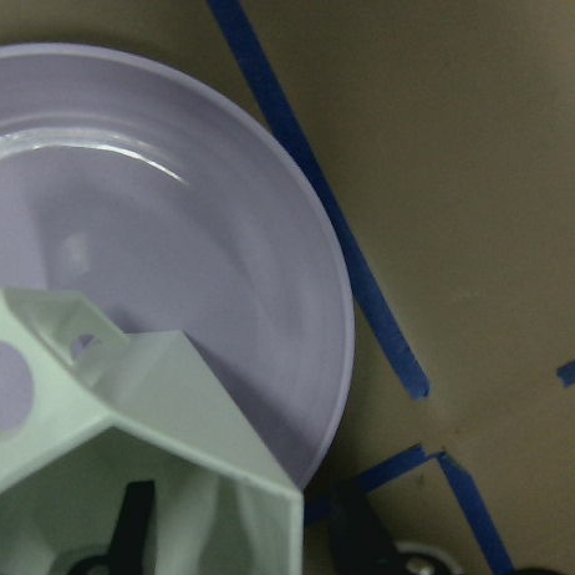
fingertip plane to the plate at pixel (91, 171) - 2.1 in
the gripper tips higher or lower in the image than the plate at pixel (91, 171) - lower
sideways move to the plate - left by 2.1 in
